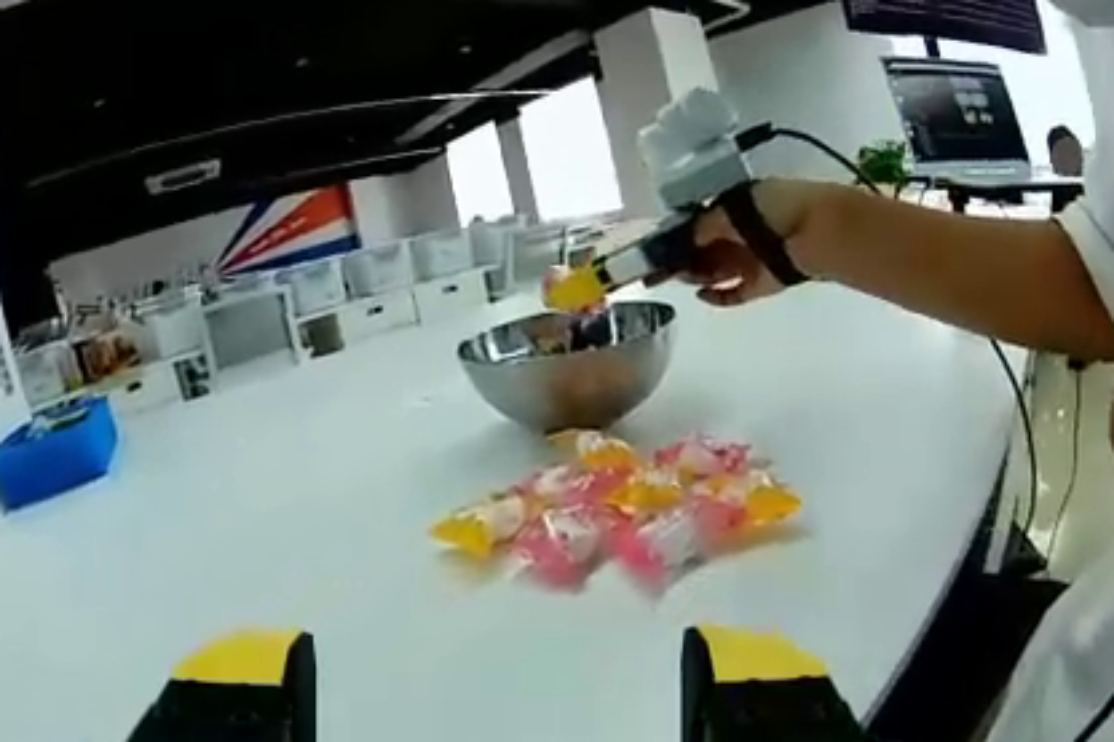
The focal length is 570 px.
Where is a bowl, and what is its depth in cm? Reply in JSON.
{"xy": [569, 365], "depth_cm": 41.3}
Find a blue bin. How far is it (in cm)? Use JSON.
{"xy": [49, 451], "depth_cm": 60.4}
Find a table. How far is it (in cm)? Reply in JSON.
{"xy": [100, 598], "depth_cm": 33.8}
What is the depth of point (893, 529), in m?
0.246
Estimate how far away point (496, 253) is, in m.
2.946
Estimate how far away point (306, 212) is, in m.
5.636
